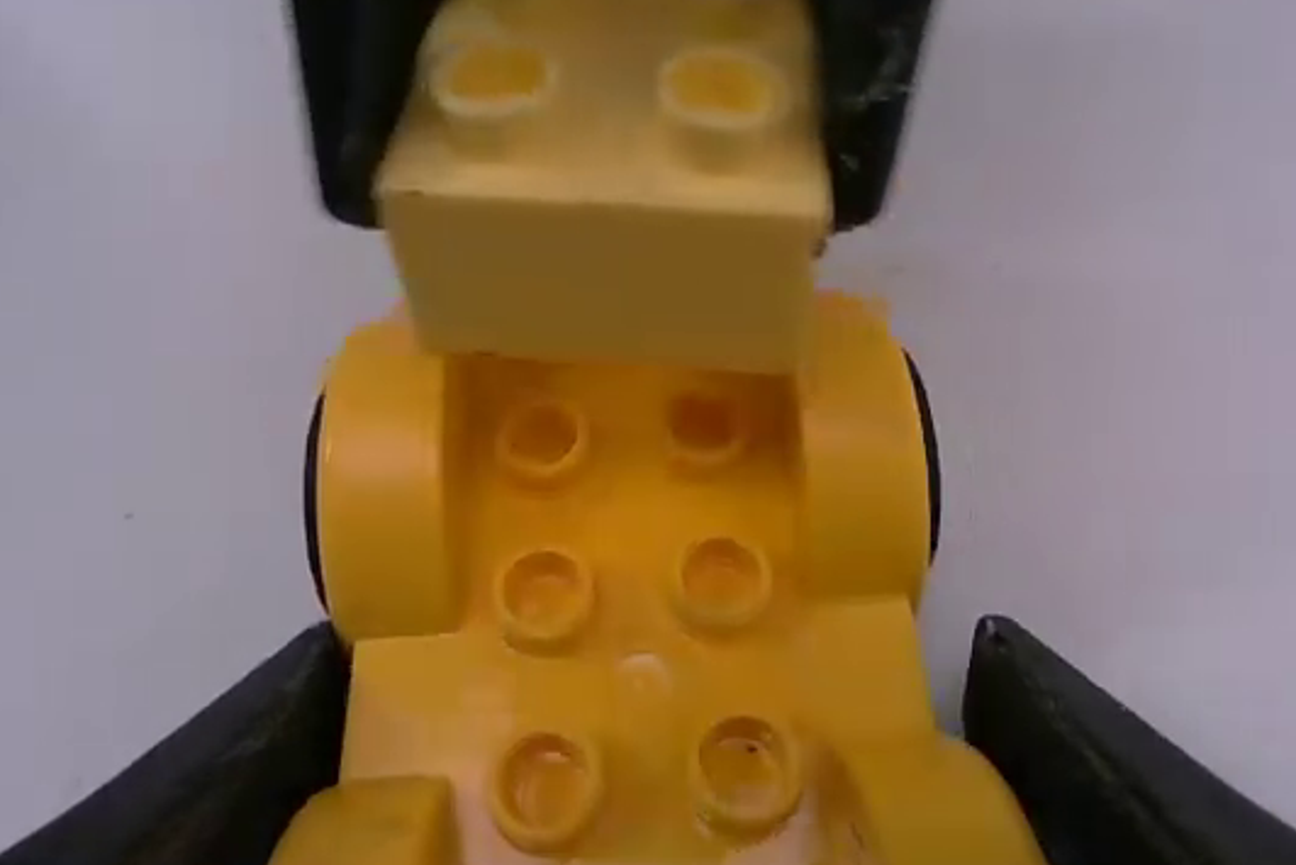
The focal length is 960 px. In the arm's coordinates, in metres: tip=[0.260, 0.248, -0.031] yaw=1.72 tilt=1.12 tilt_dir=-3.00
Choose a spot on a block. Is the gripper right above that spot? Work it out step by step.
Block: at (607, 259)
Where the gripper would land: (667, 678)
Gap right in the picture ~ -0.004 m
Gap up in the picture ~ 0.018 m
Picture right, in the arm's axes = (cos(yaw), sin(yaw)) = (cos(1.72), sin(1.72)) = (-0.149, 0.989)
Picture up, in the arm's axes = (-sin(yaw), cos(yaw)) = (-0.989, -0.149)
Move = gap right * picture right + gap up * picture up = -0.004 * (-0.149, 0.989) + 0.018 * (-0.989, -0.149) = (-0.017, -0.007) m
New position = tip + move = (0.260, 0.248) + (-0.017, -0.007) = (0.243, 0.241) m
Length of the move = sqrt((-0.017)**2 + (-0.007)**2) = 0.018 m
Lined up (within 0.02 m)? 0.018 < 0.02, so yes
